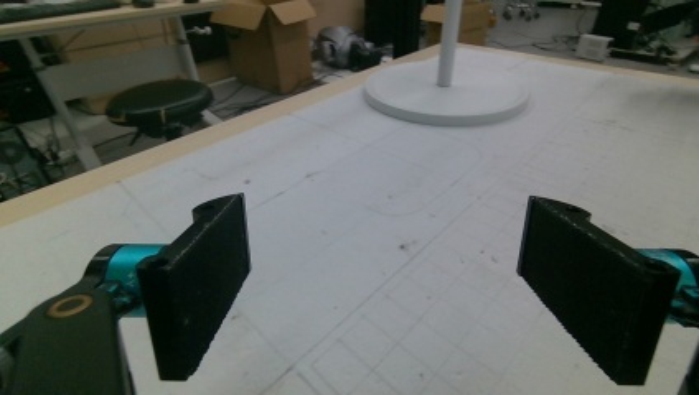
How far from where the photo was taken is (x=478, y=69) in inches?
20.23

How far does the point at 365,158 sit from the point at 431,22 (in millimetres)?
2693

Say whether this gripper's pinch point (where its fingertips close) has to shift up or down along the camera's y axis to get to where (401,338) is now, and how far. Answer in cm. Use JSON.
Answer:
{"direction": "down", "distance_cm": 6.7}

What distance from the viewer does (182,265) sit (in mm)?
68

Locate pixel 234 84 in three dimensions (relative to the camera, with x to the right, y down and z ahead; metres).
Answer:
(-0.784, -0.772, 2.439)

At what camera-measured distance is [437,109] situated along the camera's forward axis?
0.403m

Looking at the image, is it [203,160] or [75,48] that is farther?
[75,48]

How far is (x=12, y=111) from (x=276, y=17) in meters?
1.444

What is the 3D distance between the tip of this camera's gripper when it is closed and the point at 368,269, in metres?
0.122

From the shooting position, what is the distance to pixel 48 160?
1.538 metres

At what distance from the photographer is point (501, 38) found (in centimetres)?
324.0

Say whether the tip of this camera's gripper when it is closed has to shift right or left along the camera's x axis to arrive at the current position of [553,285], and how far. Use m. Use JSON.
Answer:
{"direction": "right", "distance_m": 0.042}

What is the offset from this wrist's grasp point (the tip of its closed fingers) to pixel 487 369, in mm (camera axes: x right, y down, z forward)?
(57, 77, 60)

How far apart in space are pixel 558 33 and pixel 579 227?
4.017 m

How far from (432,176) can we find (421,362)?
17.3cm

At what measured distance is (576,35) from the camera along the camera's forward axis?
3.221m

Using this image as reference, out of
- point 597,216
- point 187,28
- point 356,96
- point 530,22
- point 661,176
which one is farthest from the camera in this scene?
point 530,22

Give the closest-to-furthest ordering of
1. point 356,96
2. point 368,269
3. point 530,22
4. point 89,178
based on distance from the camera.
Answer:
point 368,269
point 89,178
point 356,96
point 530,22

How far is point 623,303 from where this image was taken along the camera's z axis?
0.222ft

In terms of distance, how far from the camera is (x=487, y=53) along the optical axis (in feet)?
2.036

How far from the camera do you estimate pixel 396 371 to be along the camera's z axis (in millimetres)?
175

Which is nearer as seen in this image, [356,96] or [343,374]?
[343,374]

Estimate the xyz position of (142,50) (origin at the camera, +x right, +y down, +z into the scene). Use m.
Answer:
(-0.955, -0.681, 1.637)

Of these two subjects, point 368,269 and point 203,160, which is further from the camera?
point 203,160

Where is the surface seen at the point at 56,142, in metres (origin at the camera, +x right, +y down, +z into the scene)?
(-1.400, -0.264, 1.696)

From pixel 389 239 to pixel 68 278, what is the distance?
21.4 cm

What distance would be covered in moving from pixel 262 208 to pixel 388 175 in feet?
0.366
